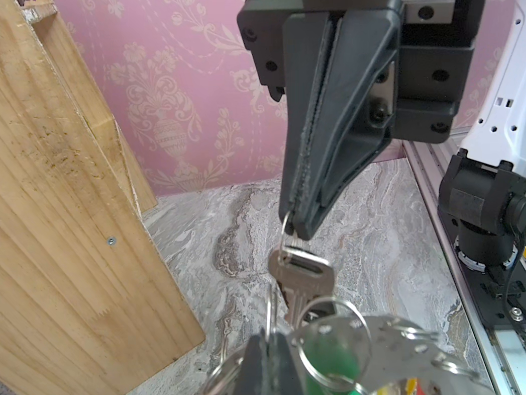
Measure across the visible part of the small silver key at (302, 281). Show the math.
Actual size ≈ 2.0 cm
Endpoints: (282, 289), (334, 270)
Size in pixels = √((334 − 282)² + (289 − 270)²) = 55 px
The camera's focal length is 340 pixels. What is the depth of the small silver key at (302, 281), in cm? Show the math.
Distance = focal length × actual size ÷ size in pixels = 340 × 2.0 ÷ 55 = 12.4 cm
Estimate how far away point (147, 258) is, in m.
0.394
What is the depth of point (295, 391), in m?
0.071
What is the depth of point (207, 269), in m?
0.585
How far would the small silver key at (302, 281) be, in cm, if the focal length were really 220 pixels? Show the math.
Distance = focal length × actual size ÷ size in pixels = 220 × 2.0 ÷ 55 = 8.0 cm
